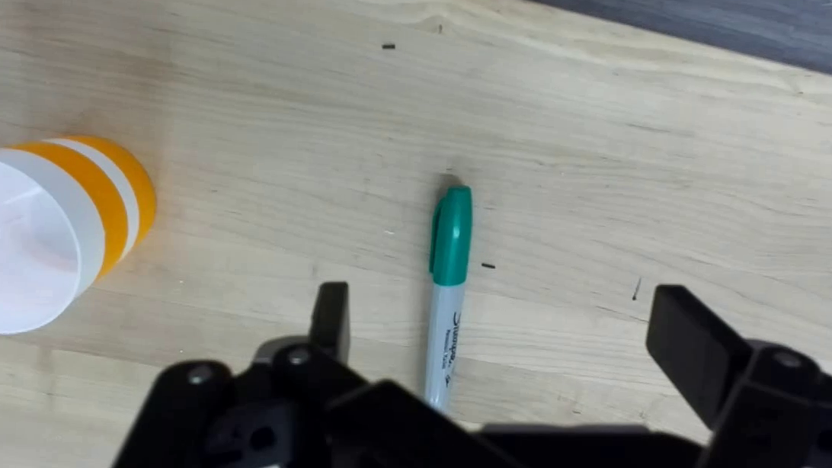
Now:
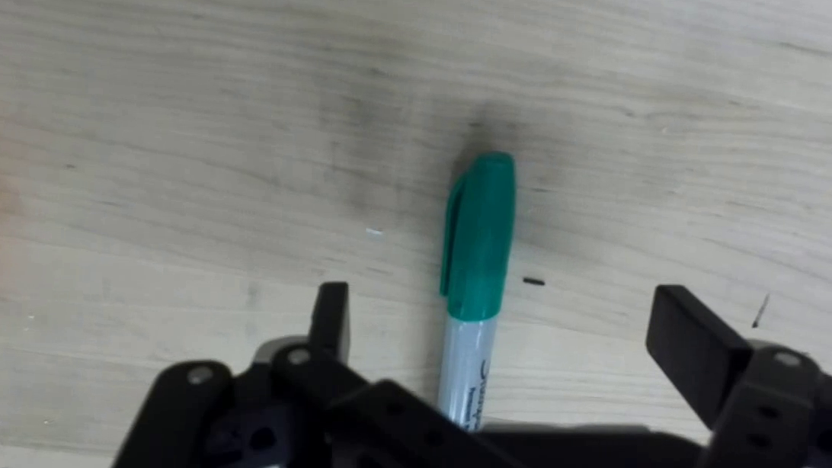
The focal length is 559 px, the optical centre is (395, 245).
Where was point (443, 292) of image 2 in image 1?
[430, 270]
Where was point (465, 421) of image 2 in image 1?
[443, 356]
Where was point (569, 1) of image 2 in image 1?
[501, 101]
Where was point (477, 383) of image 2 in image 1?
[451, 327]
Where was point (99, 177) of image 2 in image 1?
[230, 197]
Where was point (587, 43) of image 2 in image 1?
[513, 123]
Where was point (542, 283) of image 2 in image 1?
[494, 267]
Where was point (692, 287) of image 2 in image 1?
[589, 272]
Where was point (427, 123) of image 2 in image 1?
[420, 168]
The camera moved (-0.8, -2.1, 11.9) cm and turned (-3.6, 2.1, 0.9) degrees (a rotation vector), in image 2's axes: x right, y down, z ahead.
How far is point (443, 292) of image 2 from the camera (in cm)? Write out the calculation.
Same point in image 1: (430, 270)
Lens distortion: small
Without the rotation = (430, 270) rotated by (3.6, -2.1, -0.9) degrees = (410, 234)
Shift in y = 234 - 292 = -58 px
Pixels from centre = 234 - 245 = -11 px
Depth = (focal length * move down - pixels from centre * move ahead) / shift = (559 * (-2.1) - (-11) * 11.9) / (-58) = (-1173.9 - (-130.9)) / (-58) = -1043 / (-58) = 18.0 cm
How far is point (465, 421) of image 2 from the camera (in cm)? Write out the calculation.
Same point in image 1: (443, 356)
Lens distortion: small
Without the rotation = (443, 356) rotated by (3.6, -2.1, -0.9) degrees = (423, 319)
Shift in y = 319 - 421 = -102 px
Pixels from centre = 319 - 245 = 74 px
Depth = (focal length * move down - pixels from centre * move ahead) / shift = (559 * (-2.1) - 74 * 11.9) / (-102) = (-1173.9 - 880.6) / (-102) = -2054.5 / (-102) = 20.1 cm
